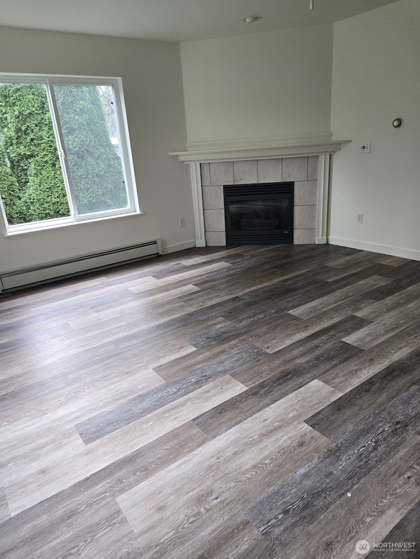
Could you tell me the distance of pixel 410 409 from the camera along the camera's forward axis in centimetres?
183

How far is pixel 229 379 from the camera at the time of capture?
7.10 ft

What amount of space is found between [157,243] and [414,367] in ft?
10.6

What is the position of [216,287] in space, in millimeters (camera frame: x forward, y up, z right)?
(3543, -73, 61)

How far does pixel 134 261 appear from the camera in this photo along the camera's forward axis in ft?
14.8

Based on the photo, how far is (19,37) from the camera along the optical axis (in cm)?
338

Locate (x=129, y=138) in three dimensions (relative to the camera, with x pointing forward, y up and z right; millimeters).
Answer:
(4199, 1597, -914)

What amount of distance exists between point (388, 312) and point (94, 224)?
10.1 feet

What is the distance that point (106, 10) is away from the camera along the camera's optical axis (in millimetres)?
3110

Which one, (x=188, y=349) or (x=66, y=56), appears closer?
(x=188, y=349)

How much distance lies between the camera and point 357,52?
12.8 feet

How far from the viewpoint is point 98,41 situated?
3.79 metres

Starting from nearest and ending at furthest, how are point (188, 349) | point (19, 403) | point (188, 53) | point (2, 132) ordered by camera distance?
point (19, 403)
point (188, 349)
point (2, 132)
point (188, 53)

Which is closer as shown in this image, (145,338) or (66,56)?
(145,338)

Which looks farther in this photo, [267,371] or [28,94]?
[28,94]

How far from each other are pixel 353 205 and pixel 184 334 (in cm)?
278

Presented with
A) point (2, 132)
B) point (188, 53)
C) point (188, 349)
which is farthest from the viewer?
point (188, 53)

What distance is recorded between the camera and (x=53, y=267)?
397cm

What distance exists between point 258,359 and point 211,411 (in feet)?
1.77

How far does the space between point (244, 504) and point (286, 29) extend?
4549mm

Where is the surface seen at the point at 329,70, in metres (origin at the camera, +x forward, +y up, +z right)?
(4.19, 2.37, 1.36)

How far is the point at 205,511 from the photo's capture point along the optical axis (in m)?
1.40

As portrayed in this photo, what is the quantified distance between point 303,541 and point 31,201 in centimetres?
380
